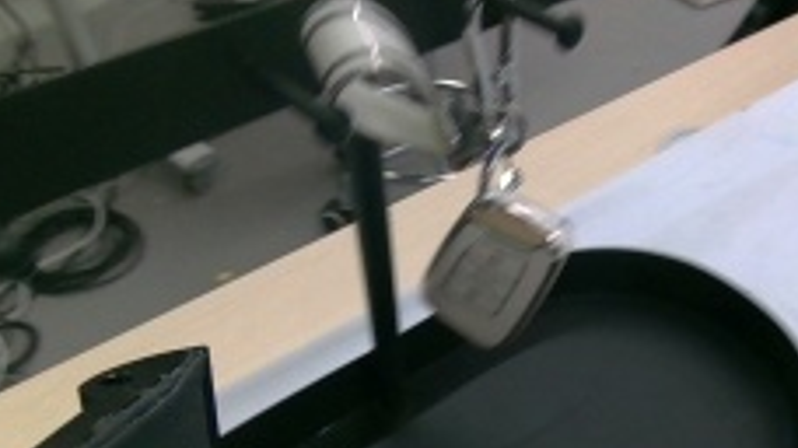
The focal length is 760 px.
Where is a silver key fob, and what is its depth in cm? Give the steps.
Location: (505, 246)
Edge pixels: (456, 327), (535, 207)
Apparent size = sqrt((535 - 456)^2 + (327 - 207)^2) = 144 px
Real size: about 5.2 cm
Depth = focal length * real size / apparent size = 760 * 5.2 / 144 = 27.4 cm
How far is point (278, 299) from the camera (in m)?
0.410
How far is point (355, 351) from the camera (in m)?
0.363
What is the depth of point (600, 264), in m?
0.365
